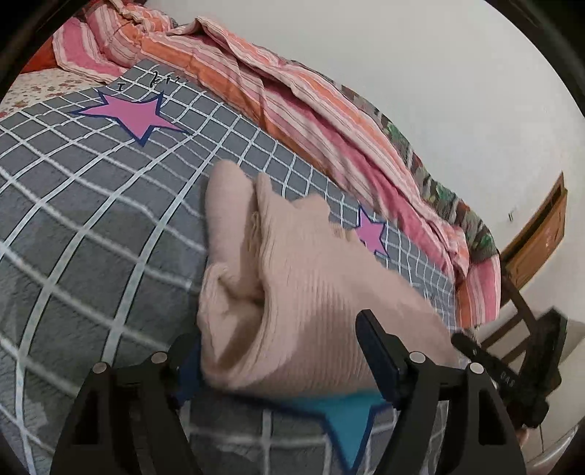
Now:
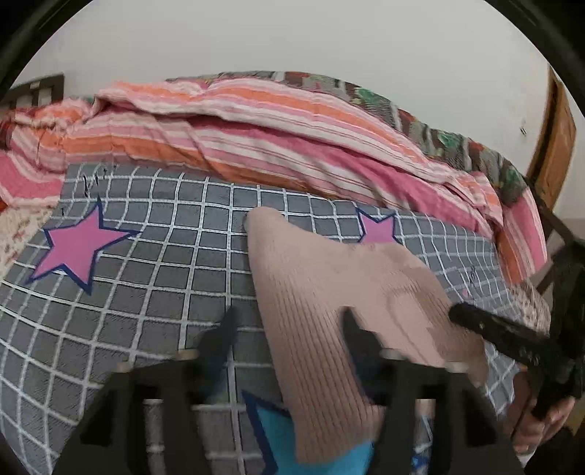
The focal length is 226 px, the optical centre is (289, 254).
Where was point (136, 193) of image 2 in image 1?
[198, 107]
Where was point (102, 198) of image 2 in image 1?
[166, 95]
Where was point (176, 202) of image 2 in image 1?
[230, 129]
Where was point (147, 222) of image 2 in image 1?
[199, 132]
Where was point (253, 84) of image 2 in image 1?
[320, 81]
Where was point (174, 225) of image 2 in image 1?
[221, 145]
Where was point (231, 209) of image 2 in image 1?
[271, 156]
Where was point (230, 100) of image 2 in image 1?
[302, 82]
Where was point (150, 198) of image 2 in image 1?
[210, 115]
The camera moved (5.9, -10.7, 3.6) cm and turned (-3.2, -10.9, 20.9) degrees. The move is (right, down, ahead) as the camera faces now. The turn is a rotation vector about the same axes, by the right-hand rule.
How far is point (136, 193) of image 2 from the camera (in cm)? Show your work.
In image 1: (198, 107)
Lens distortion: too large to triangulate
Depth by eye: about 27.4 cm
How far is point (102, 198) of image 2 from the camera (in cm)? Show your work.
In image 1: (166, 95)
Lens distortion: too large to triangulate
Depth by eye: about 25.6 cm
